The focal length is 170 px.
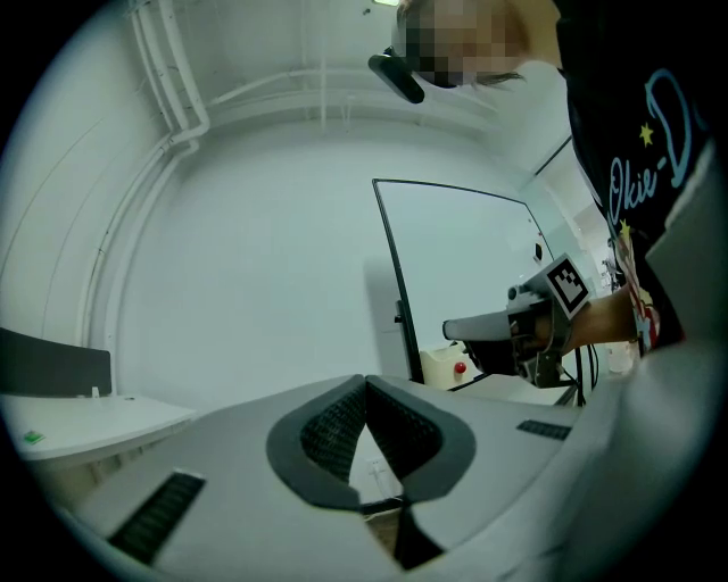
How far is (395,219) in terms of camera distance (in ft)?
2.040

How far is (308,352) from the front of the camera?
0.787 m

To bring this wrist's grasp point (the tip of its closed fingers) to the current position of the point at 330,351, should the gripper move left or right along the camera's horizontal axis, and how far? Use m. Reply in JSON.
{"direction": "left", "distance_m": 0.166}

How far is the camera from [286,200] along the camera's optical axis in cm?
101.8

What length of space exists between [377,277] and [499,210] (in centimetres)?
80.6

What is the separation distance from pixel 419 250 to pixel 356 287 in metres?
0.403

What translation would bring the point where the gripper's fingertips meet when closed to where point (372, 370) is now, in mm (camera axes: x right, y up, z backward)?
(39, -337, -687)

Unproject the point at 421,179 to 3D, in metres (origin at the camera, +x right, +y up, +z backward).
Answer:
(0.472, 0.907, -1.205)

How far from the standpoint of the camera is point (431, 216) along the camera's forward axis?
0.655 meters

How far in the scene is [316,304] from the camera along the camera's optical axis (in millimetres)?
855

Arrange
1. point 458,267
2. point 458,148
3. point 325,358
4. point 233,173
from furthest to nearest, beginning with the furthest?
1. point 458,148
2. point 233,173
3. point 325,358
4. point 458,267

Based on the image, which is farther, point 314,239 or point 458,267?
point 314,239

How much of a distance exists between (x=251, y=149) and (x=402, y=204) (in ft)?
5.316

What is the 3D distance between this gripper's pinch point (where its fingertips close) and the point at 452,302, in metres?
0.537

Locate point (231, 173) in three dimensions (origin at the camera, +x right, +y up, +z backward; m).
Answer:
(-1.101, 0.988, -1.058)

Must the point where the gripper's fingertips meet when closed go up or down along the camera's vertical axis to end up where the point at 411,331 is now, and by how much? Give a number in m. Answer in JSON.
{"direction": "down", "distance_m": 0.070}

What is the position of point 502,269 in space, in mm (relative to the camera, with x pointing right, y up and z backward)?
(618, 93, -637)

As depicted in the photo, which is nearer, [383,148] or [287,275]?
[287,275]

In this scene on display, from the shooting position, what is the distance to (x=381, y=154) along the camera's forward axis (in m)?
1.254

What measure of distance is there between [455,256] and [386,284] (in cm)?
39.4

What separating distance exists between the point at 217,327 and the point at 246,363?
25.7 centimetres

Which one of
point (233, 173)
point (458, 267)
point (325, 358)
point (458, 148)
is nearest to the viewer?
point (458, 267)

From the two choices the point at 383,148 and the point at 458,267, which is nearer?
the point at 458,267

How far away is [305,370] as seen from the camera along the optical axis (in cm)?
76.4

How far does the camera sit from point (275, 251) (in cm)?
91.0

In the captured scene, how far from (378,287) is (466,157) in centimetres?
188.7

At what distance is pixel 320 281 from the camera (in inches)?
34.99
